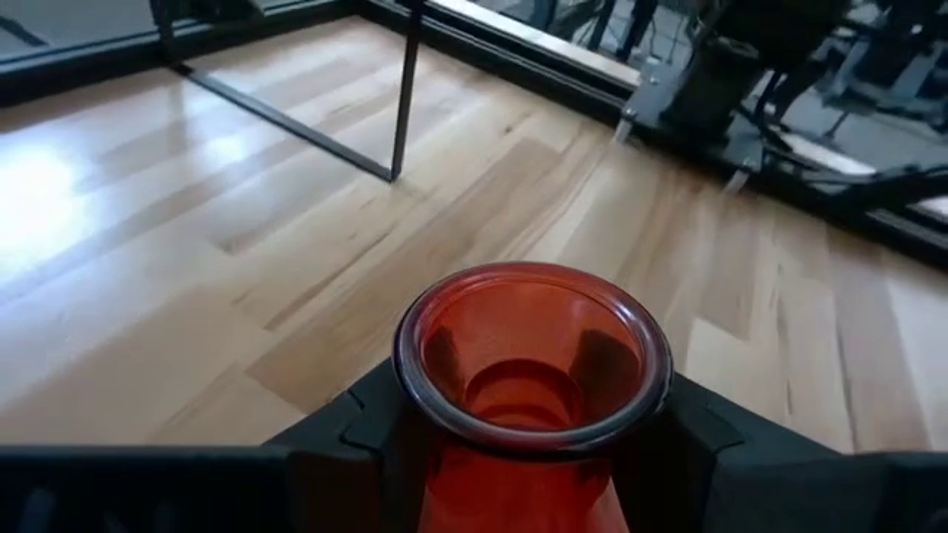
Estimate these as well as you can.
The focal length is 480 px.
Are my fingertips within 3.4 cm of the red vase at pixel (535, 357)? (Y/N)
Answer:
Y
